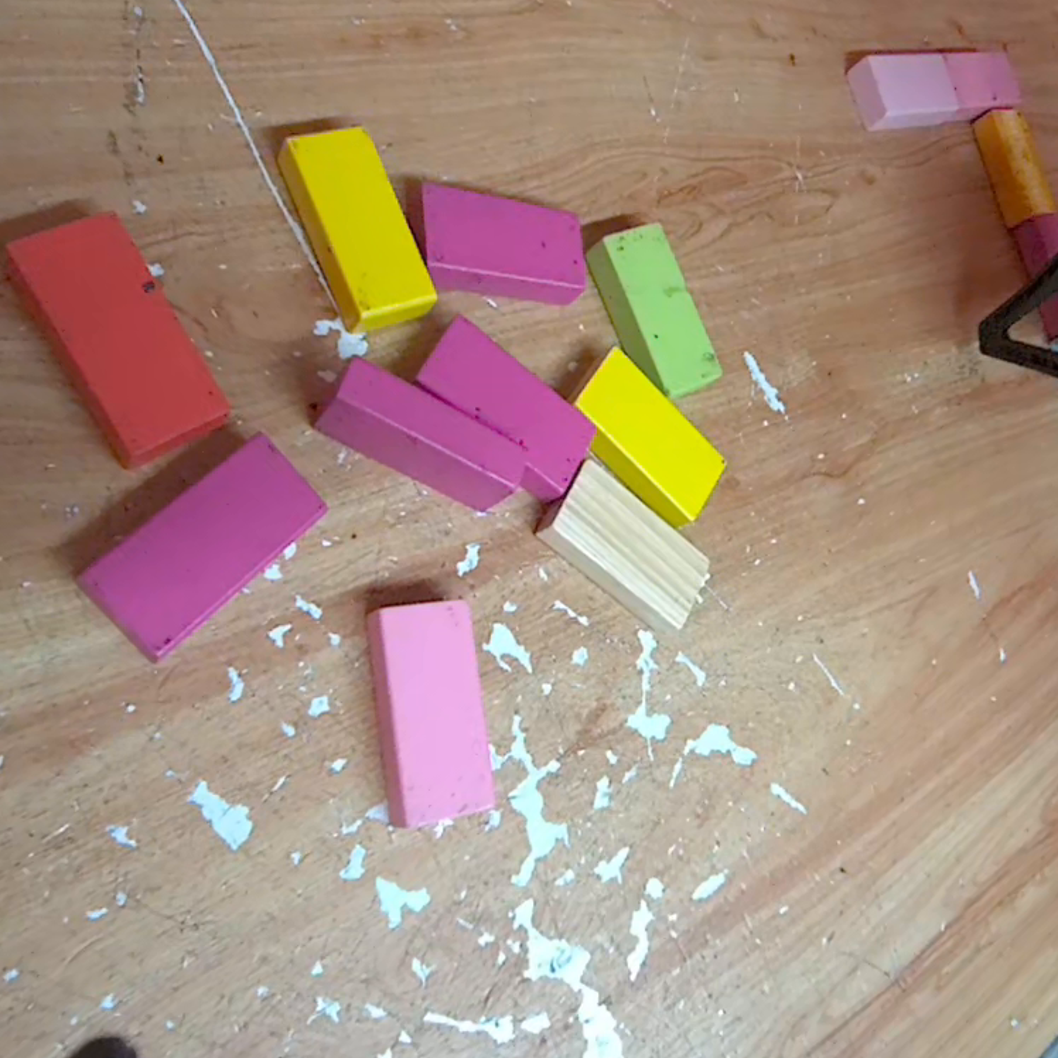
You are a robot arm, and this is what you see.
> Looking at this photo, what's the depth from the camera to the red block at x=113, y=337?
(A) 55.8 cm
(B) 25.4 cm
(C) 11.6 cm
(B) 25.4 cm
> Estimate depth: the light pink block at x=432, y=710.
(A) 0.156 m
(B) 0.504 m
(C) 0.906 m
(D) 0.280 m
(D) 0.280 m
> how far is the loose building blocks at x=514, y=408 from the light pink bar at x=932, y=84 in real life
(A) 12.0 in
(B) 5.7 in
(A) 12.0 in
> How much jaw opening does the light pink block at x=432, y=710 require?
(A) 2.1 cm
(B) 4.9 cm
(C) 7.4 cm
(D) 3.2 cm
(D) 3.2 cm
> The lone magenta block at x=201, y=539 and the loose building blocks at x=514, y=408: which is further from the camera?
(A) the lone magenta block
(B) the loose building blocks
(B) the loose building blocks
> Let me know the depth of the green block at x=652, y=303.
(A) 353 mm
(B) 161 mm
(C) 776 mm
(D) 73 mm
(A) 353 mm
